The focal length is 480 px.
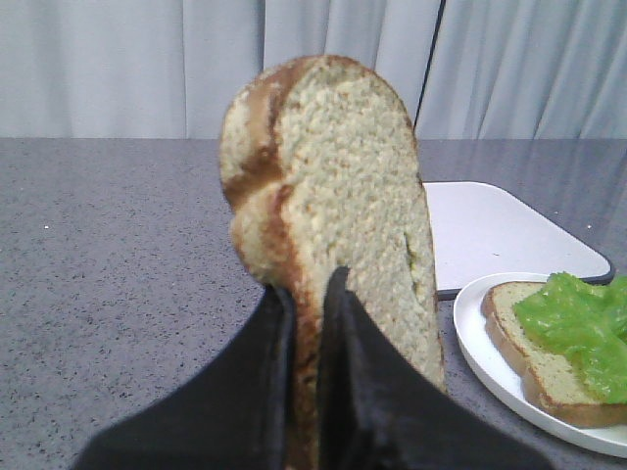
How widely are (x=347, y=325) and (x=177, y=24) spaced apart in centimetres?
68.3

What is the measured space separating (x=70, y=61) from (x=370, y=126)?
64.9 centimetres

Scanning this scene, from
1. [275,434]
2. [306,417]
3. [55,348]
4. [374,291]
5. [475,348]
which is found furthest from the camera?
[475,348]

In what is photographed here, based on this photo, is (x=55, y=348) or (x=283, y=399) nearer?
(x=283, y=399)

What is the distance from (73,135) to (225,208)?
314 mm

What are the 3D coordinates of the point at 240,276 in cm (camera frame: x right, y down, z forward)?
(-6.6, 5.7, 43.1)

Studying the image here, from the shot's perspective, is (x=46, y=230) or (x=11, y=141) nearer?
(x=46, y=230)

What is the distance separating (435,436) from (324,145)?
0.277ft

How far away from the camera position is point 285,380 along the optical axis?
8.6 centimetres

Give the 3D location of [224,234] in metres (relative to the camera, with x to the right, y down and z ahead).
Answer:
(-0.093, 0.022, 0.499)

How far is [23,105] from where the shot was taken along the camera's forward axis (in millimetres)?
673

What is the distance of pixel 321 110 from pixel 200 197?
0.466m

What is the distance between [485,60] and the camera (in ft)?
2.799

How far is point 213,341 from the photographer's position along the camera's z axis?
1.160 ft

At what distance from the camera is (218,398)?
69 mm

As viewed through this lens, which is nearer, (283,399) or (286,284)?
(283,399)

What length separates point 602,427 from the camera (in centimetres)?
30.9

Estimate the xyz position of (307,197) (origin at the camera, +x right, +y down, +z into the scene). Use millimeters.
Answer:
(-2, -4, 119)

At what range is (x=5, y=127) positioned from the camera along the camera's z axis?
2.231 ft

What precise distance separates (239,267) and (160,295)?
0.077 metres

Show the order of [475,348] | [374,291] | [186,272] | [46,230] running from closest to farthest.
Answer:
[374,291]
[475,348]
[186,272]
[46,230]

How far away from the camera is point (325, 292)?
116 mm

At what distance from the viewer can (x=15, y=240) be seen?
0.449m
